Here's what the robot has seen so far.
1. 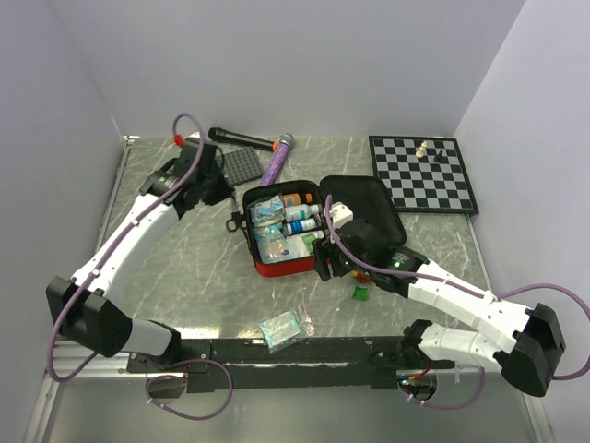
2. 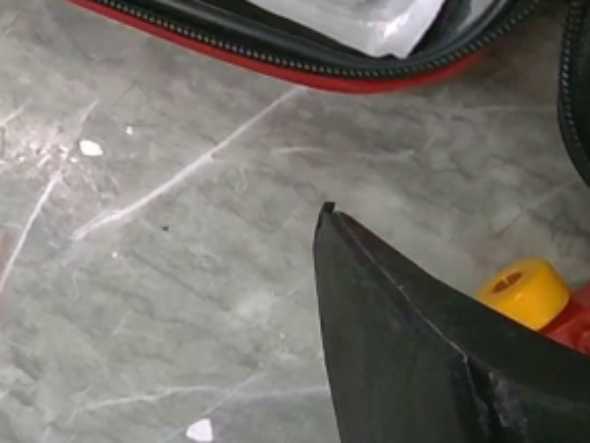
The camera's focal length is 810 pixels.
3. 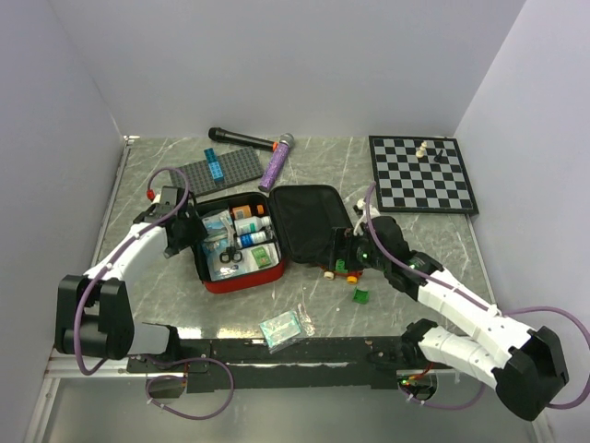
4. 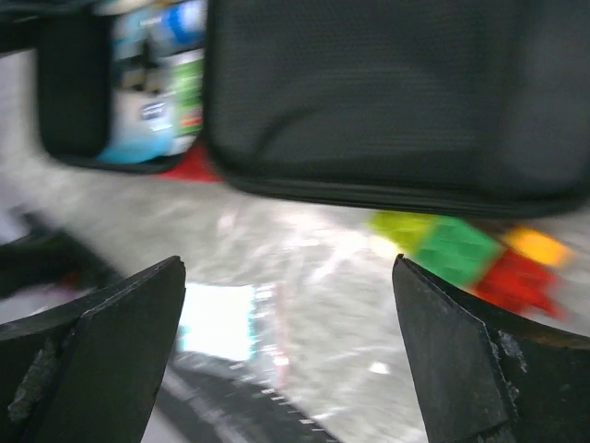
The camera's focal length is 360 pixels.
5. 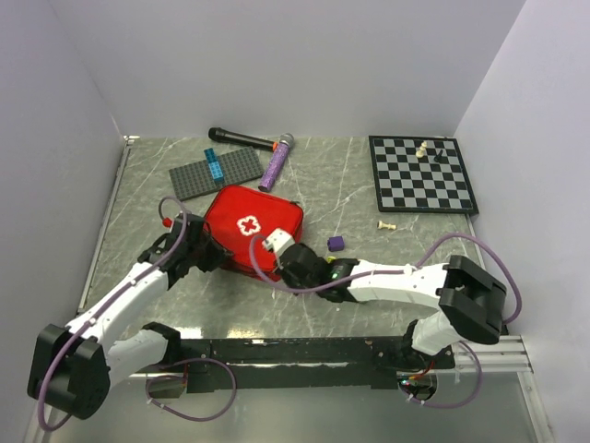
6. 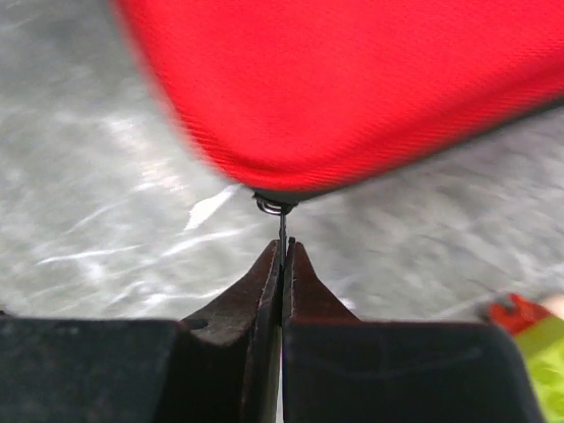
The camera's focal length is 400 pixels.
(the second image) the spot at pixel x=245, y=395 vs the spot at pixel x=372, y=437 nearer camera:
The spot at pixel x=372, y=437.
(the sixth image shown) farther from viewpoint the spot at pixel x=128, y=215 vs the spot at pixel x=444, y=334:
The spot at pixel x=128, y=215.
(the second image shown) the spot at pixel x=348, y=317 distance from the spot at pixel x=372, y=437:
1.9 centimeters.
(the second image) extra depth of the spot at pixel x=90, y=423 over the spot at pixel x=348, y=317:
16.5 centimeters.
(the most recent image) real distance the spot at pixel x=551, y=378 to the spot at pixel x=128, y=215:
20.9 centimeters.
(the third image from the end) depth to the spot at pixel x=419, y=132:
19.7 centimeters.
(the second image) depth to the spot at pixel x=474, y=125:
27.1 centimeters.
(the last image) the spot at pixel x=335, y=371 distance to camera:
3.1 centimeters.
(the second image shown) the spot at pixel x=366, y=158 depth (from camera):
27.3 centimeters.
